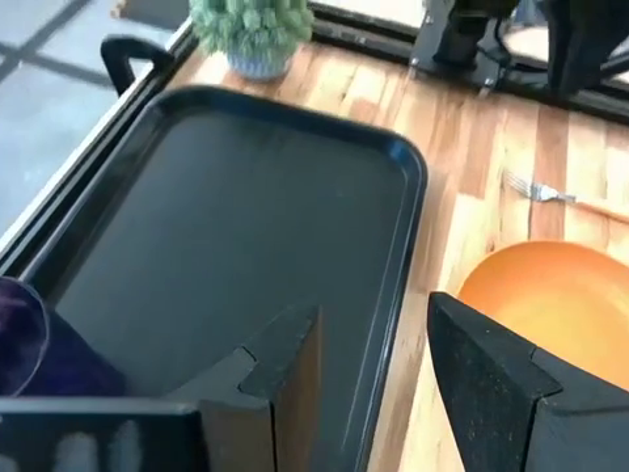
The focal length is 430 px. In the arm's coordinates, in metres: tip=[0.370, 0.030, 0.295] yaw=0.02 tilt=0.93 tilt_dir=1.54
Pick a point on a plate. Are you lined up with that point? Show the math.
Plate: pixel (549, 287)
Going straight down, the gripper lands at: (331, 455)
Offset right in the image ≈ 0.240 m
Offset up in the image ≈ 0.168 m
Image right, in the arm's axes = (cos(yaw), sin(yaw)) = (cos(0.02), sin(0.02)) = (1.000, 0.020)
Image up, in the arm's axes = (-sin(yaw), cos(yaw)) = (-0.020, 1.000)
Move = offset right × image right + offset up × image up = 0.240 × (1.000, 0.020) + 0.168 × (-0.020, 1.000) = (0.237, 0.173) m
Goal = tip + move = (0.370, 0.030) + (0.237, 0.173) = (0.607, 0.203) m
Length of the move = √(0.237² + 0.173²) = 0.293 m
Lined up (within 0.02 m)? 0.293 ≥ 0.02, so no
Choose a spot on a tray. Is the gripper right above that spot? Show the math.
Tray: pixel (243, 216)
Going straight down, the gripper lands at: (331, 455)
Offset right in the image ≈ -0.104 m
Offset up in the image ≈ 0.243 m
Image right, in the arm's axes = (cos(yaw), sin(yaw)) = (cos(0.02), sin(0.02)) = (1.000, 0.020)
Image up, in the arm's axes = (-sin(yaw), cos(yaw)) = (-0.020, 1.000)
Move = offset right × image right + offset up × image up = -0.104 × (1.000, 0.020) + 0.243 × (-0.020, 1.000) = (-0.109, 0.241) m
Goal = tip + move = (0.370, 0.030) + (-0.109, 0.241) = (0.261, 0.271) m
Length of the move = √((-0.109)² + 0.241²) = 0.265 m
Lined up (within 0.02 m)? 0.265 ≥ 0.02, so no
